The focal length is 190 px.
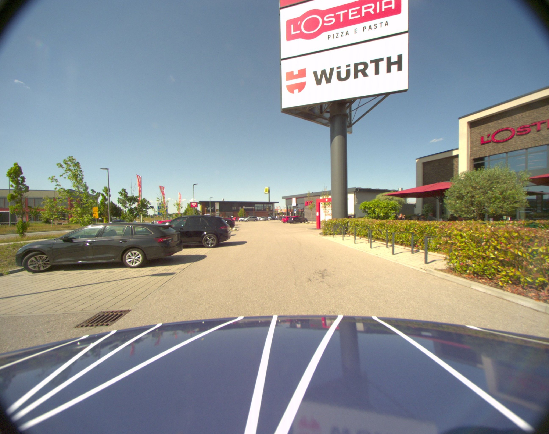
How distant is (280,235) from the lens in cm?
1623

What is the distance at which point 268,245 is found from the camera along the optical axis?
11.2 m

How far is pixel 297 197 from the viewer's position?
153ft

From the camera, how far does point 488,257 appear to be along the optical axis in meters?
3.70

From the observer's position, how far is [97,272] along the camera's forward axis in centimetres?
633

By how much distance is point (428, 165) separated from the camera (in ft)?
63.1

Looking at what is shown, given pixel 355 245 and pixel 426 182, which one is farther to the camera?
pixel 426 182

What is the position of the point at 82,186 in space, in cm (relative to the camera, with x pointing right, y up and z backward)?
(-1213, 206, -1213)

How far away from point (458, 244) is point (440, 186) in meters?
8.85

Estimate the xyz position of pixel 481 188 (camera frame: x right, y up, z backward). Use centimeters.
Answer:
(602, 91, -564)

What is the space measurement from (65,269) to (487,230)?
11.9 m

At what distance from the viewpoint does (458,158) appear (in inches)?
676

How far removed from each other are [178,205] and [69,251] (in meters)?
28.0

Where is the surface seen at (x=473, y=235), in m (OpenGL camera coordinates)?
(4.11, -0.34, -4.00)

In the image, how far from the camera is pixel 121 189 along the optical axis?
56.5ft

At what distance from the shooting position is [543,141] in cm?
1309

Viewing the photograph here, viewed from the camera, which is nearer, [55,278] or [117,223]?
[55,278]

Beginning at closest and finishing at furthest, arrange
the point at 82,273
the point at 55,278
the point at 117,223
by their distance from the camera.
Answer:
1. the point at 55,278
2. the point at 82,273
3. the point at 117,223

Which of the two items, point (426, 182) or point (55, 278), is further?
point (426, 182)

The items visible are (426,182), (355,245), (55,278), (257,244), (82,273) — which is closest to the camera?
(55,278)

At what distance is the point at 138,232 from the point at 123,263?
1.04 meters

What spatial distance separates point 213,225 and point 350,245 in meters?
7.31

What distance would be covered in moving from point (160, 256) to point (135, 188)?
1527cm
